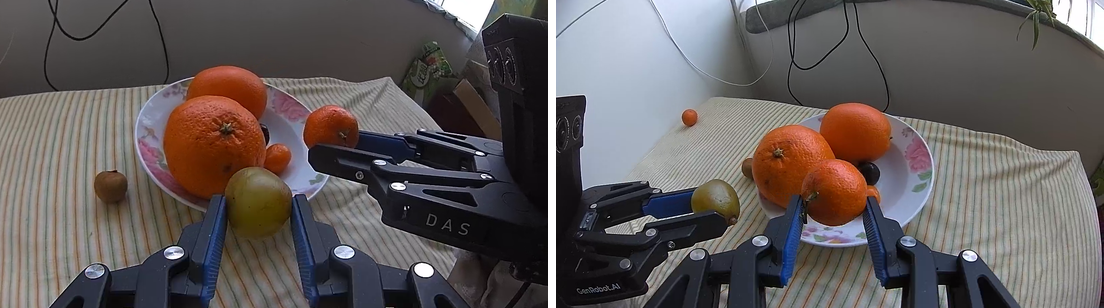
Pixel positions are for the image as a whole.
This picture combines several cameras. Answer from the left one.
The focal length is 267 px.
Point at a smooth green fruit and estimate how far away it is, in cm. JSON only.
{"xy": [258, 202], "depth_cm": 10.7}
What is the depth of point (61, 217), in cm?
15.9
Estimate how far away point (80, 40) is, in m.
0.376
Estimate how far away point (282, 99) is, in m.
0.290
